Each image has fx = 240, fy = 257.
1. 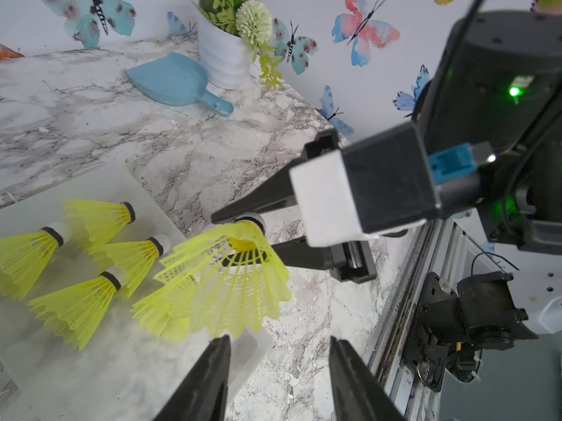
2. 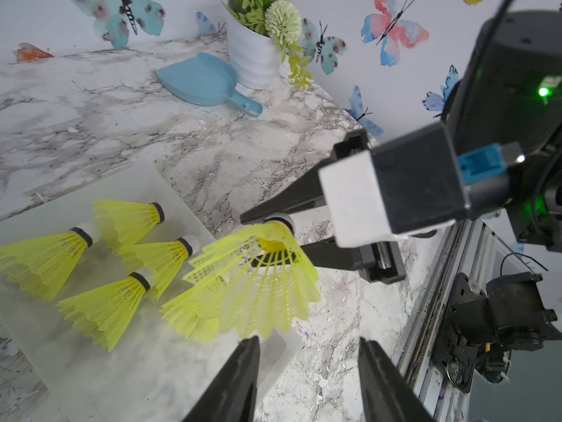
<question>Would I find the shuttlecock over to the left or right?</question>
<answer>Left.</answer>
